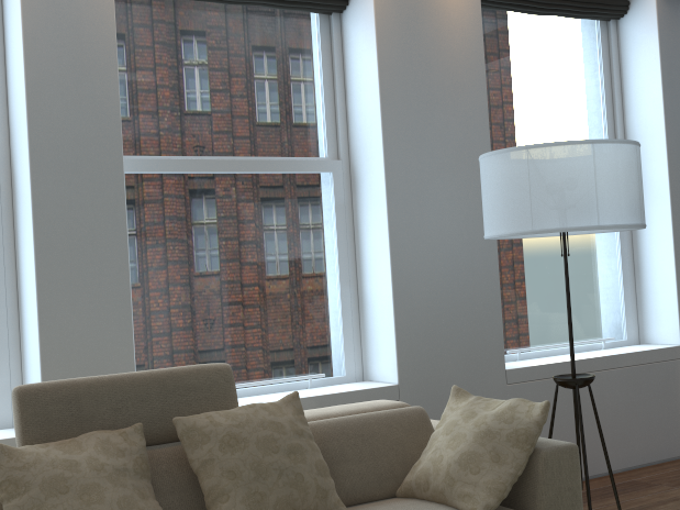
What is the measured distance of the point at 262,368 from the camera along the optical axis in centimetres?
486

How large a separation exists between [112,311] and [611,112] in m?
3.62

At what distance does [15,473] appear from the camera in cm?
300

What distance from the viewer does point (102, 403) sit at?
3347 mm

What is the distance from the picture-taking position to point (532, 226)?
400cm

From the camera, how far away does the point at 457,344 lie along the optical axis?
5.07 meters

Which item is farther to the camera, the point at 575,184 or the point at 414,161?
the point at 414,161

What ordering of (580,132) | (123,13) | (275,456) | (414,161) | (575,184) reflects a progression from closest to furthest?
(275,456), (575,184), (123,13), (414,161), (580,132)

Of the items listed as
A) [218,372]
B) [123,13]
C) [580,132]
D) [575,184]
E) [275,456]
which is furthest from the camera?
[580,132]

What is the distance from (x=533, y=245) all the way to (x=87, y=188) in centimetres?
281

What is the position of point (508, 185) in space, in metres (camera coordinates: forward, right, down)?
(4.07, 0.70, -0.29)

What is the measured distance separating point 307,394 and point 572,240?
2.17 metres

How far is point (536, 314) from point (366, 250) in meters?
1.32

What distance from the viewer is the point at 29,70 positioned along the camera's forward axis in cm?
401

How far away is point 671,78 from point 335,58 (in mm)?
2254

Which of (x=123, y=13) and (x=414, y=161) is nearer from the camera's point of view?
(x=123, y=13)

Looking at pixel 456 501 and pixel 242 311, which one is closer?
pixel 456 501

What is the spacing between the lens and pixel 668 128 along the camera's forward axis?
5981 millimetres

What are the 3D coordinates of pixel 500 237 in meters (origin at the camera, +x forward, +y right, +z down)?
(4.52, 0.75, -0.08)

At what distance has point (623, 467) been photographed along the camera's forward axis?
5642mm

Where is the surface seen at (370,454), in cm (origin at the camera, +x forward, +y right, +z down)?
(371, 12, 76)

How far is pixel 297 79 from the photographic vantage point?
5.09 m

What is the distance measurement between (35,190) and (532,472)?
7.41ft
